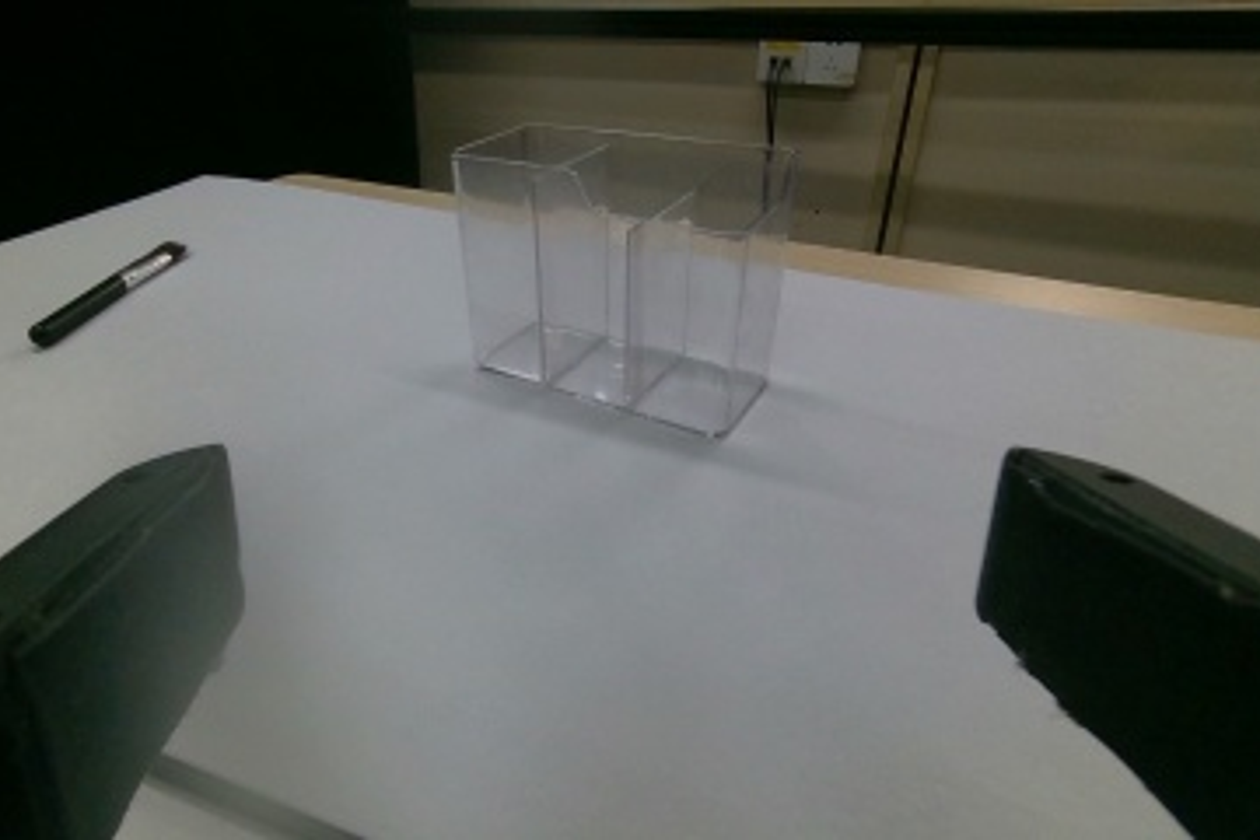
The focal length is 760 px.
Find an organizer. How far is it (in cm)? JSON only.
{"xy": [624, 225], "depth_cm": 27.7}
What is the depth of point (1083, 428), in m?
0.298
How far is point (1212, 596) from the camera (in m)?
0.062
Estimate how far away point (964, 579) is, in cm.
23.4
